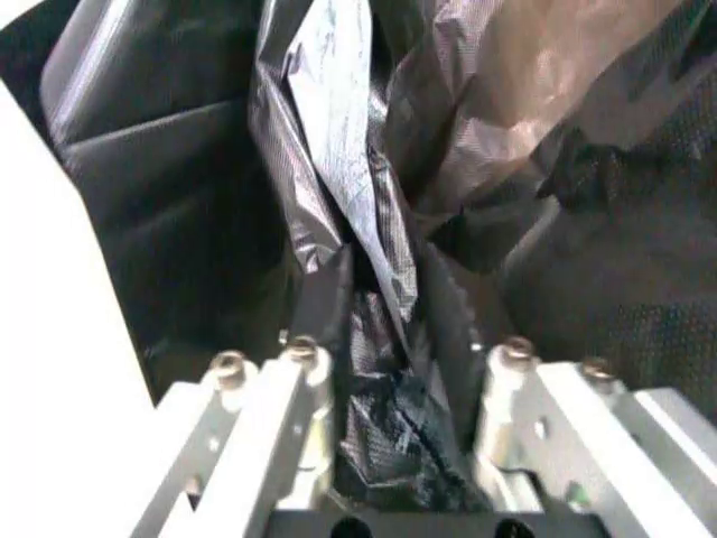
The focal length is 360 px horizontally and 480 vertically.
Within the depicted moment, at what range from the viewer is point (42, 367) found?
15.2 cm

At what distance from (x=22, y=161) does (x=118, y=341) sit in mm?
67

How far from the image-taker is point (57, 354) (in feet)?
0.510

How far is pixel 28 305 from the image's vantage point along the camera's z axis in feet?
0.482

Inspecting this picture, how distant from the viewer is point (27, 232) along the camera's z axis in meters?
0.144

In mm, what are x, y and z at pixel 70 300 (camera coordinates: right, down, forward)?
(-125, 10, 156)

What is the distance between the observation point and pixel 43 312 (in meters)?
0.150

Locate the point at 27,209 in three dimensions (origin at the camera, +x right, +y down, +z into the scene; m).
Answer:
(-0.131, -0.018, 0.143)

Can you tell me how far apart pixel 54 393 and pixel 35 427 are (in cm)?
1.2

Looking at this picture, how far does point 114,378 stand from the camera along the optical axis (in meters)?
0.172

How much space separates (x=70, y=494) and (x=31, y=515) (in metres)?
0.013

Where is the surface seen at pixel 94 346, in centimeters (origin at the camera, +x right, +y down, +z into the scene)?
(-12.0, 2.6, 16.5)

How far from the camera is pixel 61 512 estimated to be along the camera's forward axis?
0.537ft

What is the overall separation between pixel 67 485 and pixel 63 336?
0.173 feet

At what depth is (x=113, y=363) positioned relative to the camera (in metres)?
0.171

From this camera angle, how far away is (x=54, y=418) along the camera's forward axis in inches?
6.20
